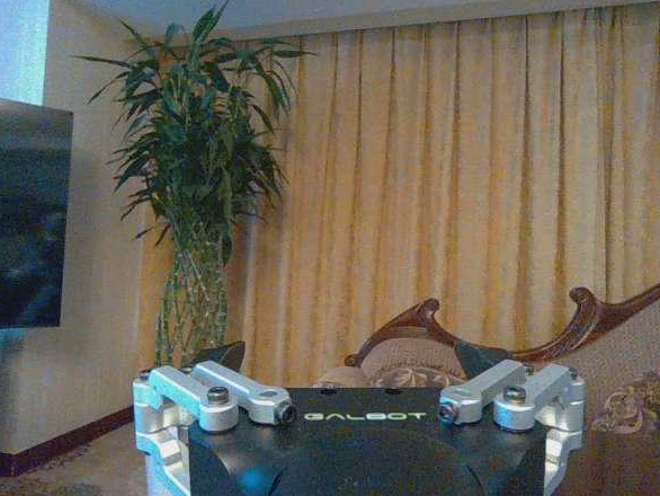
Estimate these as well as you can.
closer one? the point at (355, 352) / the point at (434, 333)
Between the point at (355, 352) and the point at (434, 333), the one that comes first in depth is the point at (434, 333).
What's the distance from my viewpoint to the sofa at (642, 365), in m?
The picture puts the sofa at (642, 365) at a depth of 1.51 metres.
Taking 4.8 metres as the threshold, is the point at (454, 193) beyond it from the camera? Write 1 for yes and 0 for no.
0
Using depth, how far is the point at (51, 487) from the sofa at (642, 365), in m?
The distance separating the point at (51, 487) and the sofa at (642, 365) is roughly 2.41 metres.
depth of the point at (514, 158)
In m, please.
From the look of it, the point at (514, 158) is 2.24 metres from the camera.
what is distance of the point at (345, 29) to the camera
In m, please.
The picture puts the point at (345, 29) at a depth of 2.46 metres.
